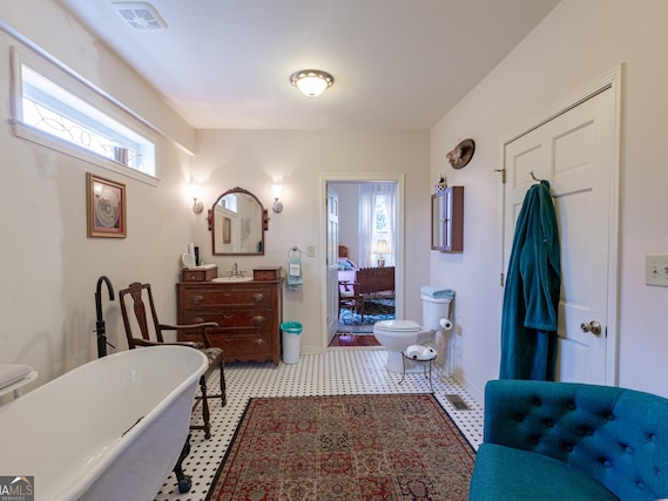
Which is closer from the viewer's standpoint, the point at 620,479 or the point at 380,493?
the point at 620,479

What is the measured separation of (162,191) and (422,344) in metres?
2.79

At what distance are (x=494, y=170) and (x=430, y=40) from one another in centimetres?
96

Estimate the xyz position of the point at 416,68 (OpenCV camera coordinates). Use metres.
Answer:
(0.60, -1.33, 2.23)

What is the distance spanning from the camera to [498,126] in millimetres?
2179

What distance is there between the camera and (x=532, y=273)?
1681mm

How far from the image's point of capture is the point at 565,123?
1.57 m

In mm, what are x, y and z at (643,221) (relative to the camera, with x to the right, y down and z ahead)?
(1202, -114, 1184)

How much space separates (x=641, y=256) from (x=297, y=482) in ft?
6.14

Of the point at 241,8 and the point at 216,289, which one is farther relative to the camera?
the point at 216,289

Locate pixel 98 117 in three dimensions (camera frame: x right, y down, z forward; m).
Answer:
(-1.57, -0.88, 2.03)

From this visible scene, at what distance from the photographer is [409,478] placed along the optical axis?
1.62m

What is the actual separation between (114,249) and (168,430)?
4.62 feet

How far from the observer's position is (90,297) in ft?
6.21

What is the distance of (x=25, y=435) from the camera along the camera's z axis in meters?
1.22

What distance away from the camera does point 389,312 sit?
5.46 meters

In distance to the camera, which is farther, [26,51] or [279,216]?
[279,216]

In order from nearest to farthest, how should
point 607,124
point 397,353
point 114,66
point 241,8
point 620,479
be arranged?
point 620,479
point 607,124
point 241,8
point 114,66
point 397,353

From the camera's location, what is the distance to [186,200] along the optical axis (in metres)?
3.22

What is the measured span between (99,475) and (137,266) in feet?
6.01

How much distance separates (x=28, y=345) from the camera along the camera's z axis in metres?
1.49

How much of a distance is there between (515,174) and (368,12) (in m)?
1.33

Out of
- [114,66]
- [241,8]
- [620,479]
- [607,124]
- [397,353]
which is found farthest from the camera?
[397,353]
